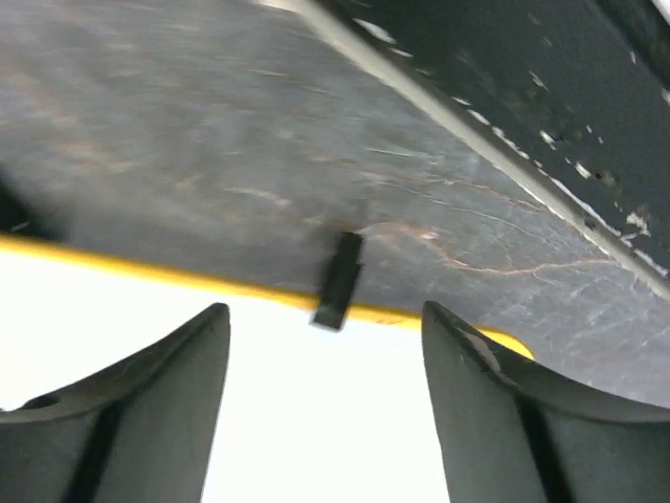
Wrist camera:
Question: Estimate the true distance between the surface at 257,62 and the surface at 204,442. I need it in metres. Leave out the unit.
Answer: 0.106

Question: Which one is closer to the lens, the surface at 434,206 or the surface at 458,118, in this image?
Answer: surface at 458,118

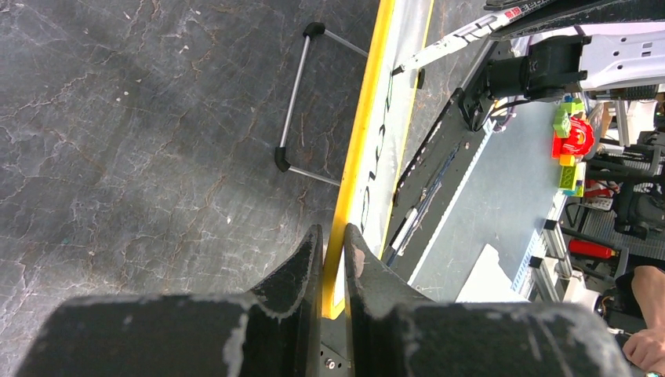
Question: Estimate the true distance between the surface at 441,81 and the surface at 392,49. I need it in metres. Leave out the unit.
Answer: 0.383

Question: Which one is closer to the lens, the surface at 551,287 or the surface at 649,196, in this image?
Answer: surface at 551,287

